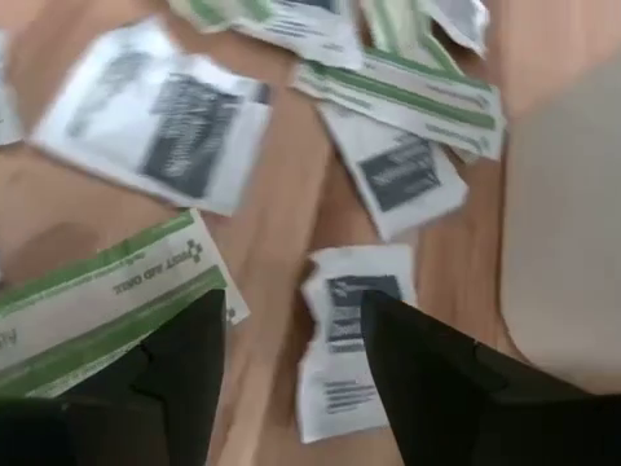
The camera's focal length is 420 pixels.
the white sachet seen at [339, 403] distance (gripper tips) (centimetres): 3.4
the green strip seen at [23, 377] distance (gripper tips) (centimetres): 6.6
